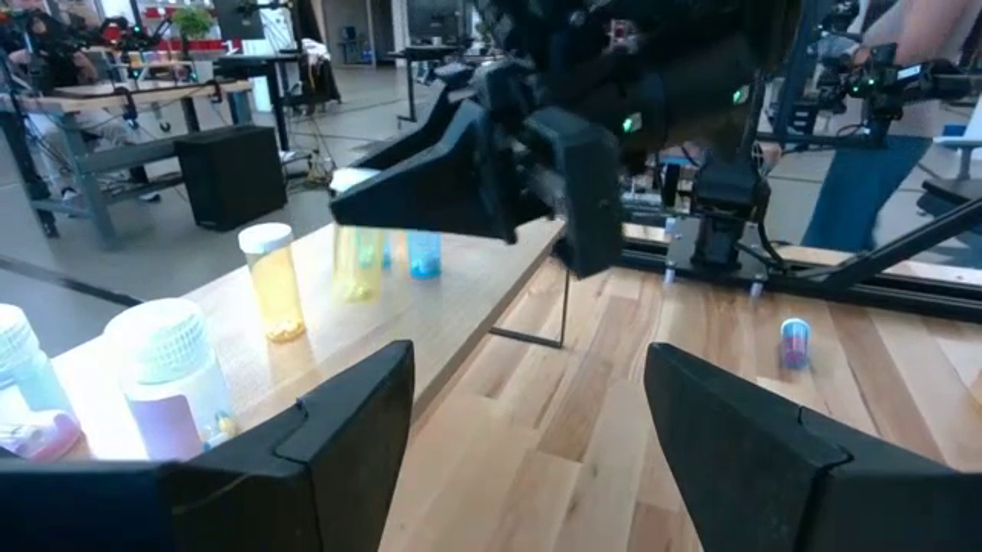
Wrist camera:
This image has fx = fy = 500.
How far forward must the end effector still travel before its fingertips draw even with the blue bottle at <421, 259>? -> About 23.6 centimeters.
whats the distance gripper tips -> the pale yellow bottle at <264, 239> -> About 20.5 centimeters.
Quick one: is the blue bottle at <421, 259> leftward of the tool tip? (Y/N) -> Y.
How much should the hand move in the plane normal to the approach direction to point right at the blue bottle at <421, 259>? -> Left by 6.2 centimeters / down by 5.0 centimeters.
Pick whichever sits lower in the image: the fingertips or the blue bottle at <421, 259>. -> The fingertips.
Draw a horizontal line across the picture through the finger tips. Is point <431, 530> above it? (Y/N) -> N.
